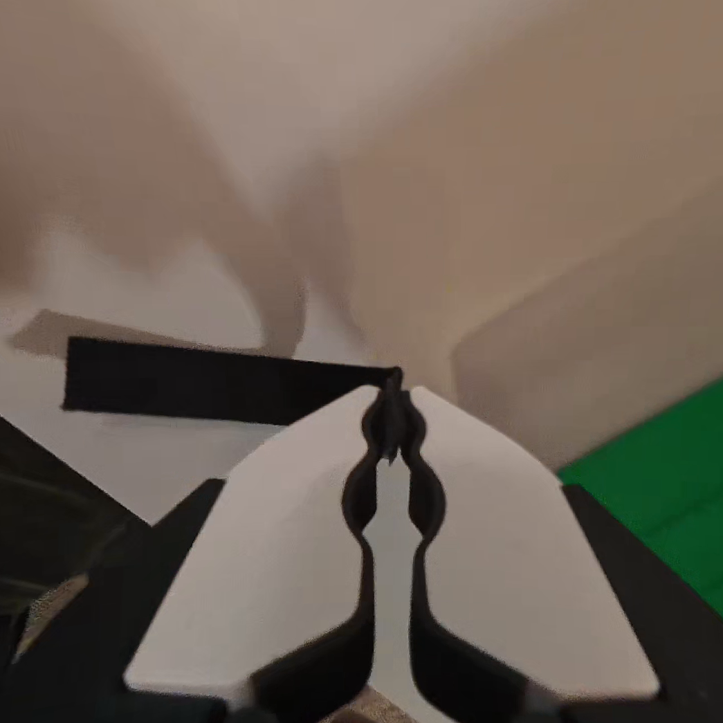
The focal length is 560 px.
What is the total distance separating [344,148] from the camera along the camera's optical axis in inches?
6.30

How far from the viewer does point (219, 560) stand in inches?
3.12

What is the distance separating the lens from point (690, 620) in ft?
0.221

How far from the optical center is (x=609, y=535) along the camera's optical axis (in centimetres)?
8.2

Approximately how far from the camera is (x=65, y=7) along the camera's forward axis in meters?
0.143

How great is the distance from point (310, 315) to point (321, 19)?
2.96 inches

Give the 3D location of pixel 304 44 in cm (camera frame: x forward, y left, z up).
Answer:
(15.0, 1.3, 7.7)

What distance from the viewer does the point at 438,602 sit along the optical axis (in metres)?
0.071

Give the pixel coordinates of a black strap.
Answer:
[199,382]

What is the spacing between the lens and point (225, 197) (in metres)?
0.162

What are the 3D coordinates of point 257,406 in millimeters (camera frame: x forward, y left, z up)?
(179, 32, -16)

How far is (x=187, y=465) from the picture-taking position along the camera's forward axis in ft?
0.631
